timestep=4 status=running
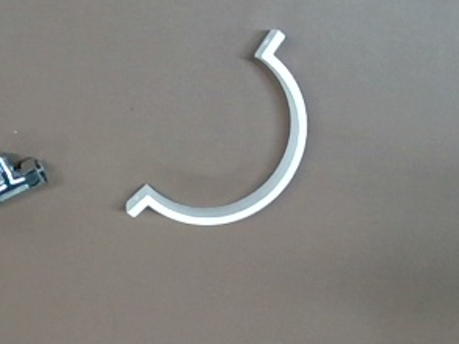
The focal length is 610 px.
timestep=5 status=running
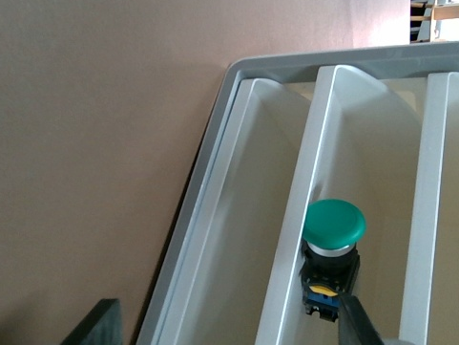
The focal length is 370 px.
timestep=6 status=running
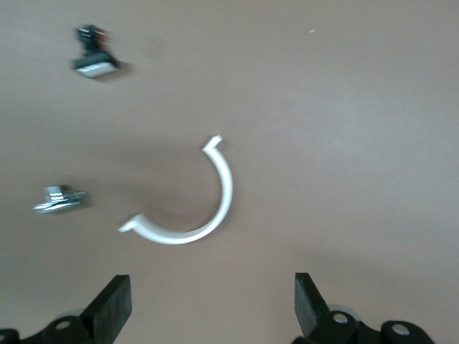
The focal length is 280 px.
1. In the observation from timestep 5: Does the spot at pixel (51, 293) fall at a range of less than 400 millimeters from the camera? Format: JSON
{"answer": true}
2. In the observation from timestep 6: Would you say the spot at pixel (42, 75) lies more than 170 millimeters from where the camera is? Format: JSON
{"answer": true}
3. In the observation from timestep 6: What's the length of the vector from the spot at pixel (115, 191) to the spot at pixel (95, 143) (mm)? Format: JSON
{"answer_mm": 76}
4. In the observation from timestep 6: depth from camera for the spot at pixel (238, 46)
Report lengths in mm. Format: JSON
{"answer_mm": 381}
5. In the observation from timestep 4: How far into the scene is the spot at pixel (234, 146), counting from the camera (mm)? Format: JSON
{"answer_mm": 535}
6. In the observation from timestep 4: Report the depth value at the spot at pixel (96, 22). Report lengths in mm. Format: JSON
{"answer_mm": 485}
